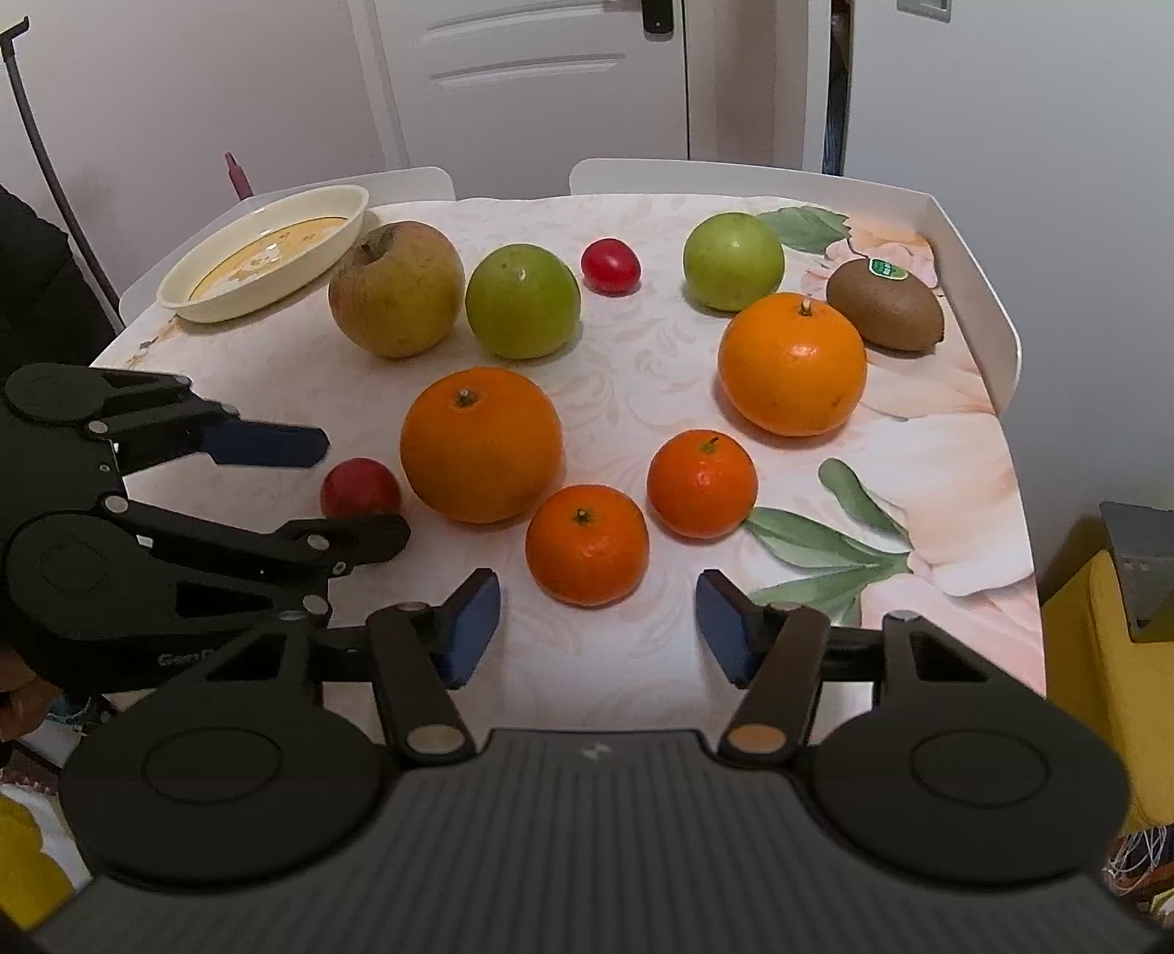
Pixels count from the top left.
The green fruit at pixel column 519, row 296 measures 5.3 centimetres across.
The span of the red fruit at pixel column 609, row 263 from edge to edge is 3.2 centimetres.
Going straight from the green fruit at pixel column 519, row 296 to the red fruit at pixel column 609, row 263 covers 7.6 centimetres.
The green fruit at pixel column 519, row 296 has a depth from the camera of 23.0 centimetres.
